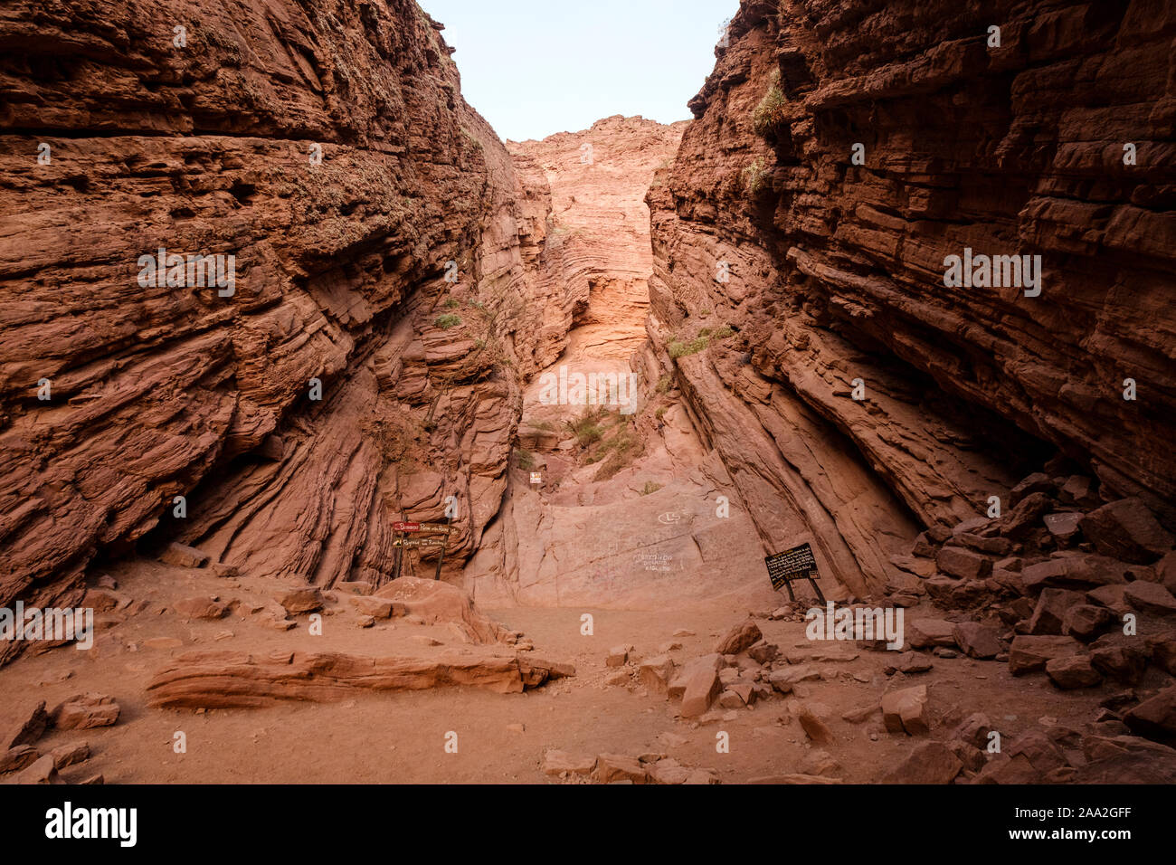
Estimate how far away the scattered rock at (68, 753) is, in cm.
545.3
